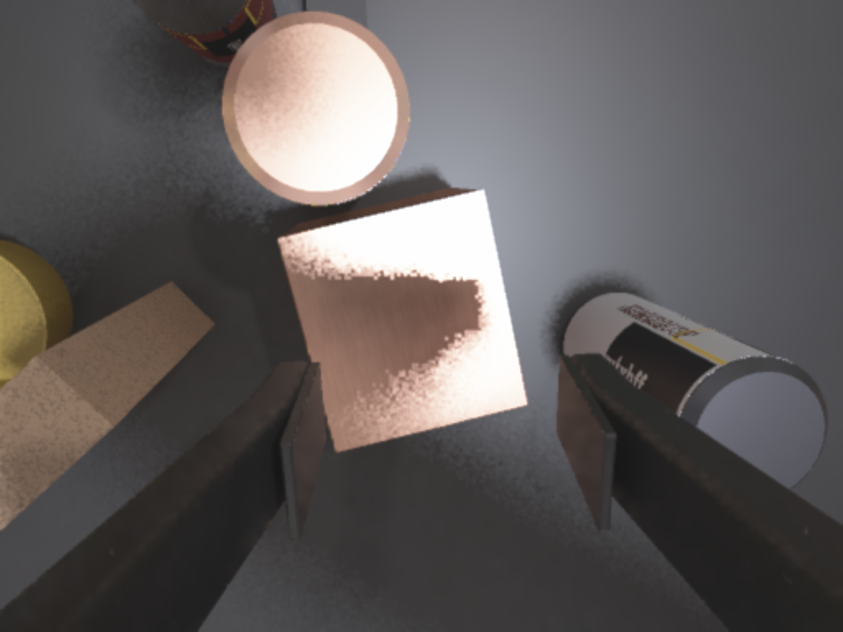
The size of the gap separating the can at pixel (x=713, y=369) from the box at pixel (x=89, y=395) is 17.5cm.
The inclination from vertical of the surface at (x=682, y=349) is 0°.
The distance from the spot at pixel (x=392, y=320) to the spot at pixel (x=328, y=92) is 9.2cm.
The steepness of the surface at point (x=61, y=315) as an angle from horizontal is 84°.
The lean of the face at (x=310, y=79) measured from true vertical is 90°.
